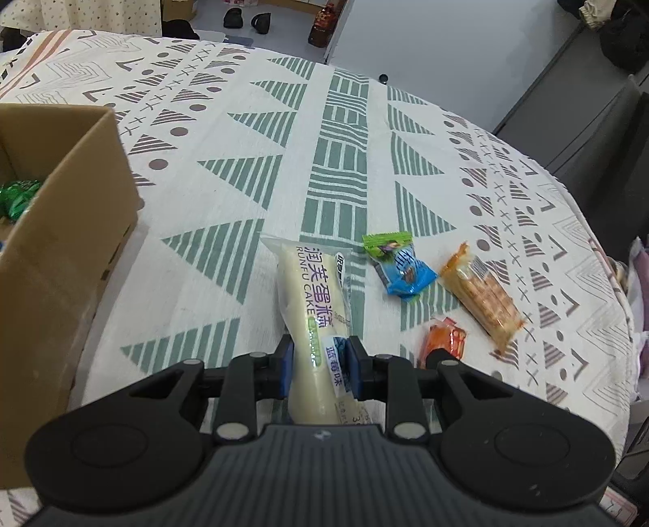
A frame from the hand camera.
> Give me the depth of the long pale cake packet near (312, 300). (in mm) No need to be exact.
That's 142 millimetres.
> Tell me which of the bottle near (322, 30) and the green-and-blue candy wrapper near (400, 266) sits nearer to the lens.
Pretty sure it's the green-and-blue candy wrapper.
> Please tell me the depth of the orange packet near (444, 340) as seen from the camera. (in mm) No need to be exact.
It's roughly 196 millimetres from the lens.
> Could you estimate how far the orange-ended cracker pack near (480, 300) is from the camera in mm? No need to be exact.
222 millimetres from the camera.
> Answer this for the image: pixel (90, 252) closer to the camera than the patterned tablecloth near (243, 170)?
yes
